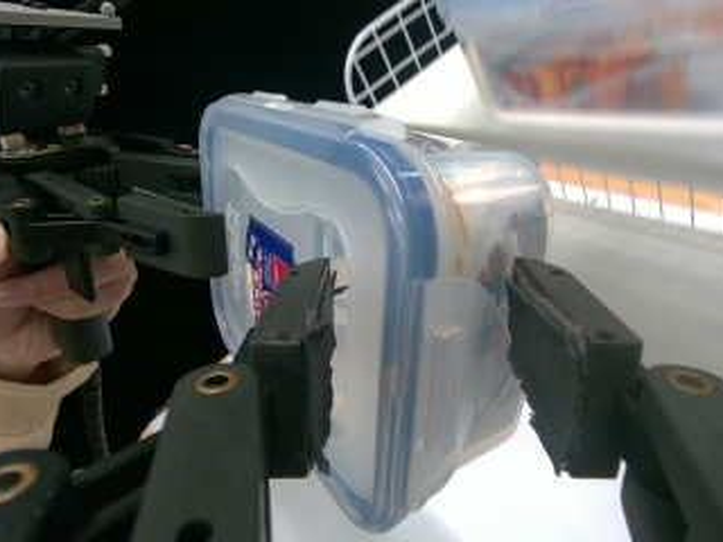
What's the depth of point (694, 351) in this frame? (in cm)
~32.0 centimetres

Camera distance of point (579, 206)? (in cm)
~46.9 centimetres

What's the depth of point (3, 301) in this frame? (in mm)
~214 millimetres

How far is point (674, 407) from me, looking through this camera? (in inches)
~2.3 inches

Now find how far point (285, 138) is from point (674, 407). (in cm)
~10.4 centimetres

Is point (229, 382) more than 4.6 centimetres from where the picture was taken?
yes

